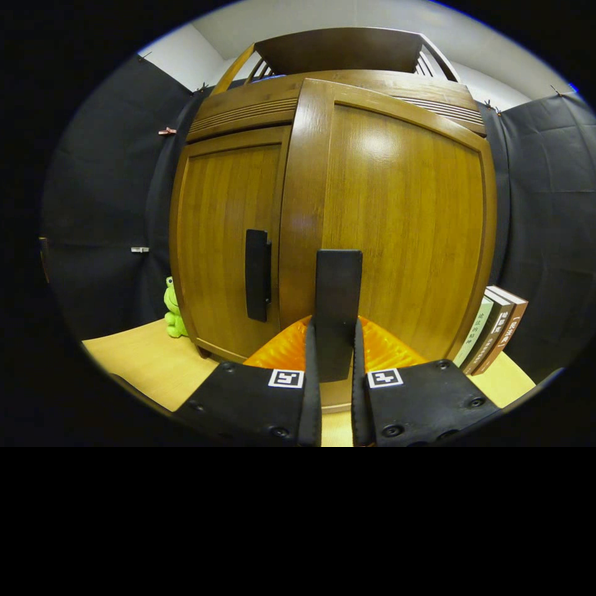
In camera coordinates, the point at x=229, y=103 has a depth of 0.330 m.
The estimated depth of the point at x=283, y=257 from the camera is 0.164 m.
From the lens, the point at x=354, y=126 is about 0.160 m away.
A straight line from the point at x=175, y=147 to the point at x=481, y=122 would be 1.249 m long.
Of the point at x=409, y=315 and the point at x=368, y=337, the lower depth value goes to the point at x=368, y=337.
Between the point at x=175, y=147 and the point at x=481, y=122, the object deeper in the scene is the point at x=175, y=147.
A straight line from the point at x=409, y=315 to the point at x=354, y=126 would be 0.230 m long.
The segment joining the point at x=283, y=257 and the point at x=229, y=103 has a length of 0.385 m.
